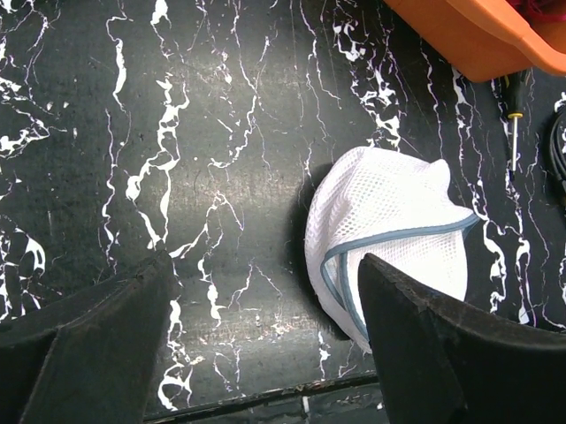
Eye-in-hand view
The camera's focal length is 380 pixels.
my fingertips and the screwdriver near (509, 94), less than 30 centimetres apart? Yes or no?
No.
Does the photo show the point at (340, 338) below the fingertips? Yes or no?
Yes.
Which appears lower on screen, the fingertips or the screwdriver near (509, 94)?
The fingertips.
